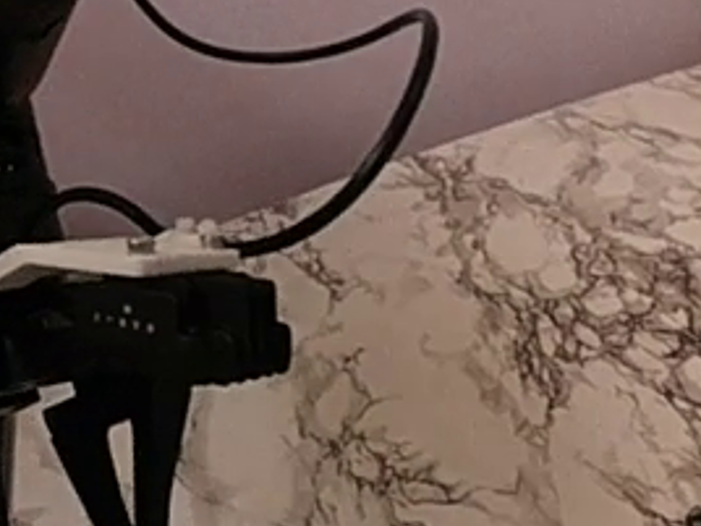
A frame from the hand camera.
Input: How far from the camera would you say the point at column 472, row 276 is in centimetres? Roughly is fine. Format: JSON
Output: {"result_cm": 57}
Input: Checking: how far is the point at column 472, row 276 from the point at column 576, row 467 in centimetres? Roughly is fine. Format: JSON
Output: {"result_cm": 19}
Input: Let me know whether the point at column 367, row 32 is farther from the camera than 40 cm. Format: JSON
Output: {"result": true}
Input: What's the camera depth reading for the point at column 100, row 150 in centimetres? Roughly is fine. Format: JSON
Output: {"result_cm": 74}
Input: If you measured straight from the point at column 670, row 270 to the point at column 367, row 32 with a ruler, what would you get in centimetres? Roughly is fine. Format: JSON
Output: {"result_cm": 37}
Input: Could you check which is nearer to the camera, the point at column 82, row 315 or the point at column 309, row 495? Format: JSON
Output: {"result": "point at column 82, row 315"}
Input: Checking: how far is the point at column 82, row 315 from the point at column 100, row 150 in centimetres? Roughly is fine. Format: JSON
Output: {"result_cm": 55}
